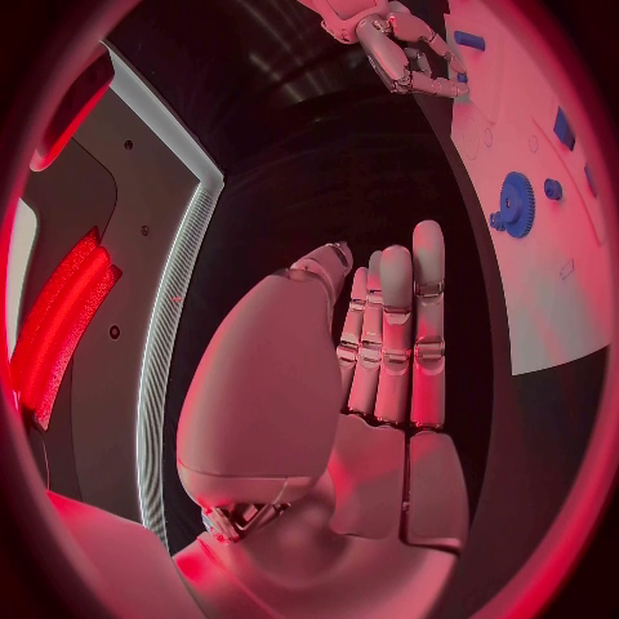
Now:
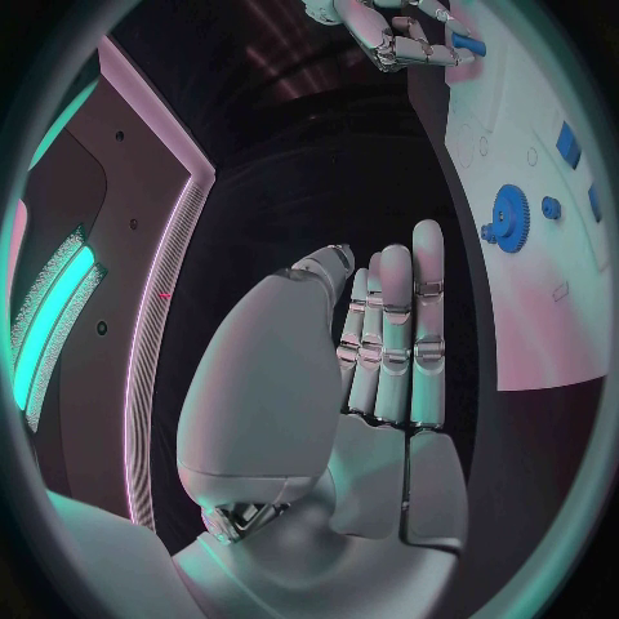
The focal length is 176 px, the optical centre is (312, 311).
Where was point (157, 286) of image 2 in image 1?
[169, 291]
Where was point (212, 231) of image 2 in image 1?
[222, 235]
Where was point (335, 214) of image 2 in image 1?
[345, 213]
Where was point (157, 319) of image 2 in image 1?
[170, 321]
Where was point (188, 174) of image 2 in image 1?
[197, 181]
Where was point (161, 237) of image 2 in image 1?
[172, 243]
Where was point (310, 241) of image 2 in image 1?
[320, 241]
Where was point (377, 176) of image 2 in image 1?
[384, 174]
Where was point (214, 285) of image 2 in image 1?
[226, 288]
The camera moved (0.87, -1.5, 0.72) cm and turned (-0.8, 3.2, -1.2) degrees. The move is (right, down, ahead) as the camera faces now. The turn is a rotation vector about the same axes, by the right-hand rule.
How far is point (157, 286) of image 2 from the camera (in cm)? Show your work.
Match in image 1: (169, 291)
Lens distortion: too large to triangulate
Depth by eye ≈ 108.8 cm
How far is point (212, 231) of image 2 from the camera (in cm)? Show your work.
Match in image 1: (222, 235)
Lens distortion: too large to triangulate
Depth by eye ≈ 112.6 cm
